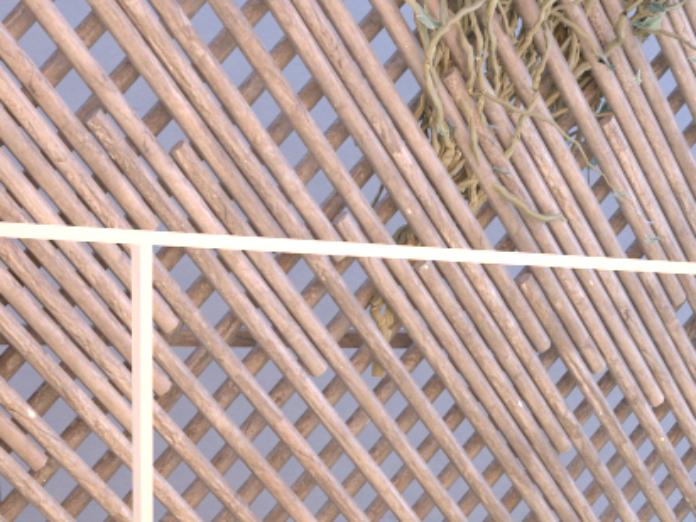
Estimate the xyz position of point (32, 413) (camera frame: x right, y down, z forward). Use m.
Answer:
(-0.50, 0.23, 2.29)

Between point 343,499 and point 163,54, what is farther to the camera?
point 343,499

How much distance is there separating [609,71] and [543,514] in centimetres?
82

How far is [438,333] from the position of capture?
271cm

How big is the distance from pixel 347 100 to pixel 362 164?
0.46ft

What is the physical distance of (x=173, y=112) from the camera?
7.92 ft

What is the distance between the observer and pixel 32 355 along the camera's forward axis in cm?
229

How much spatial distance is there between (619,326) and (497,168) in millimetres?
441

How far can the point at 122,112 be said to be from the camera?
2362mm

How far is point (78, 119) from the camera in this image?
94.2 inches

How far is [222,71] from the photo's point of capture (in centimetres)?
245

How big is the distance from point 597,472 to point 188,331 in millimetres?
940

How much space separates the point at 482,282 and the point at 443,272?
0.28 feet

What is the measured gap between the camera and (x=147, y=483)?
3.02 ft

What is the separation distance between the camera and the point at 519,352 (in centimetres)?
282

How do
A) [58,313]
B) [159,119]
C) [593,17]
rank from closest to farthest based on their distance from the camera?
[58,313]
[159,119]
[593,17]

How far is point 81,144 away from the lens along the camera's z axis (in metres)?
2.33

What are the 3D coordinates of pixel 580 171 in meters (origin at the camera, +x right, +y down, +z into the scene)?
(0.44, -0.15, 2.87)

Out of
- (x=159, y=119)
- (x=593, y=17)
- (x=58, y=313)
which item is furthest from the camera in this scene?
(x=593, y=17)

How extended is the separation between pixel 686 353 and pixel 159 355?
121cm

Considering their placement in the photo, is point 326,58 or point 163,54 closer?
point 163,54

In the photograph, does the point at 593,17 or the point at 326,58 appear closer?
the point at 326,58

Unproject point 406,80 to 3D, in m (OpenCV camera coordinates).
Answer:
(0.16, -0.45, 4.27)
